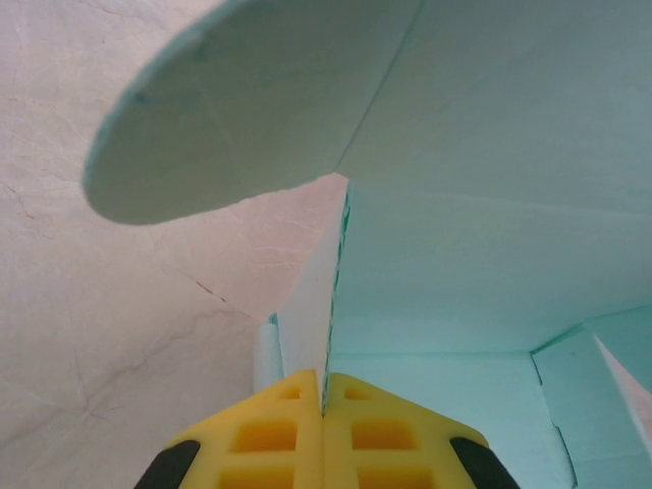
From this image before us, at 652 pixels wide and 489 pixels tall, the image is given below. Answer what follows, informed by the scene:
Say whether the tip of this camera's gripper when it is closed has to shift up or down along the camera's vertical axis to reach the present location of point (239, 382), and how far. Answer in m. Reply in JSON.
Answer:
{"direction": "down", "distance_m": 0.025}

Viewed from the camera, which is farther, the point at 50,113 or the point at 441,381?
the point at 50,113

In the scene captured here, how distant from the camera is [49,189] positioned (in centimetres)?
20.2

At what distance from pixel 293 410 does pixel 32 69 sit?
274 millimetres

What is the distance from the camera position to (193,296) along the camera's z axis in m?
0.191

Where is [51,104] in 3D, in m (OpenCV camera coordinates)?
(-0.156, -0.082, 0.230)

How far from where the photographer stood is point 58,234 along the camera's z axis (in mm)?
192

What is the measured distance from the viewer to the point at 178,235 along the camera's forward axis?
0.206 meters

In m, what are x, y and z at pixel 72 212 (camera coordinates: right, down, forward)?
(-0.124, -0.017, 0.199)

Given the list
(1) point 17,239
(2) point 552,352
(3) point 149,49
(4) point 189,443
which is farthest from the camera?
(3) point 149,49

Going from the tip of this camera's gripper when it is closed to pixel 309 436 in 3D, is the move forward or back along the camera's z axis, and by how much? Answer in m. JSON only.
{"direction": "back", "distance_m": 0.029}

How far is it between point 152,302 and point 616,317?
21.7 cm

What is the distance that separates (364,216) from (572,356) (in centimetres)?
16.2

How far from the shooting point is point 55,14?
26.7 centimetres

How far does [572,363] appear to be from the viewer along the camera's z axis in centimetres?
20.1

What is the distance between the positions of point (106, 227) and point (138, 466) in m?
0.111

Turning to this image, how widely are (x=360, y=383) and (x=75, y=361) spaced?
0.139 metres

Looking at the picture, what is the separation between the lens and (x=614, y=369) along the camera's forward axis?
18.6 centimetres

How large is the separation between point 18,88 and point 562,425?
1.149ft

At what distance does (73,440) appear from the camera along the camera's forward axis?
5.99 inches

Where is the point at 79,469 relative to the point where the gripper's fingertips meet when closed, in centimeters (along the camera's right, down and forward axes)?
(-9.1, 4.8, 5.5)

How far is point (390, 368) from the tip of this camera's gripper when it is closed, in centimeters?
11.2

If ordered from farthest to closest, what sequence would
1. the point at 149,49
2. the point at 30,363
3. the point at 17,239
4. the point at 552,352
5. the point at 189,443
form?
the point at 149,49 > the point at 552,352 > the point at 17,239 > the point at 30,363 > the point at 189,443

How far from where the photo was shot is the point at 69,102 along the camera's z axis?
0.234m

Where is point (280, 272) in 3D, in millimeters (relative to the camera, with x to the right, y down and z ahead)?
(-21, 14, 208)

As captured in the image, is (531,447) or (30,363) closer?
(30,363)

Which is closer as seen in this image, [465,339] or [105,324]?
[105,324]
